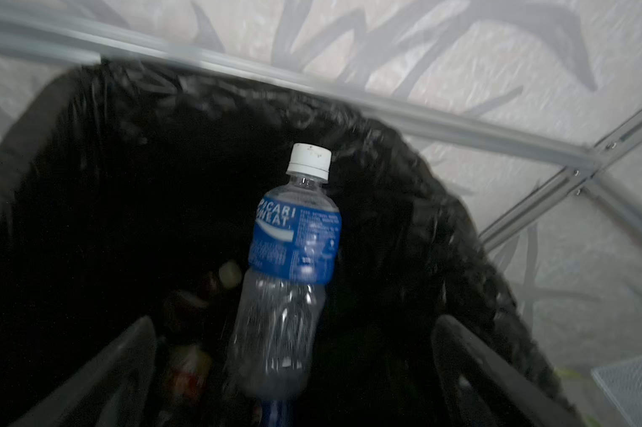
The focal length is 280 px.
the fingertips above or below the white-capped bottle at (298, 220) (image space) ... below
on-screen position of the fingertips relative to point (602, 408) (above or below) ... above
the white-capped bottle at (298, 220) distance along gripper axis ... 8.0cm
